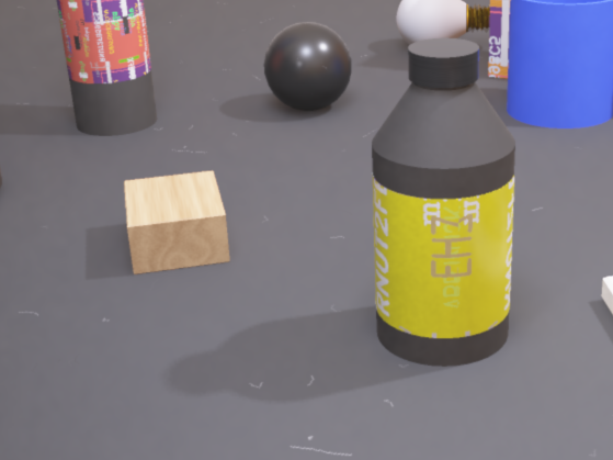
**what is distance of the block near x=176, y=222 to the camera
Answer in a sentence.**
The camera is 550 millimetres from the block near x=176, y=222.

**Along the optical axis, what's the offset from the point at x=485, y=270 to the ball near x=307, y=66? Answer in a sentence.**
The ball near x=307, y=66 is farther by 302 millimetres.

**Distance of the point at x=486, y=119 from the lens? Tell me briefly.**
Somewhere near 428 millimetres.

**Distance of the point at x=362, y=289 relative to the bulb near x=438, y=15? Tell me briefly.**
Close to 425 millimetres.

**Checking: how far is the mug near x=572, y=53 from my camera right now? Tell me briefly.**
703 millimetres.

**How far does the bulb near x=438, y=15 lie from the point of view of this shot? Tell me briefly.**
Looks like 886 millimetres.

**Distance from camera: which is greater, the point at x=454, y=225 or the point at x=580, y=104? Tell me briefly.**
the point at x=580, y=104

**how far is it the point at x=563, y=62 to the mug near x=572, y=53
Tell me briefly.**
Around 9 millimetres, point to point.

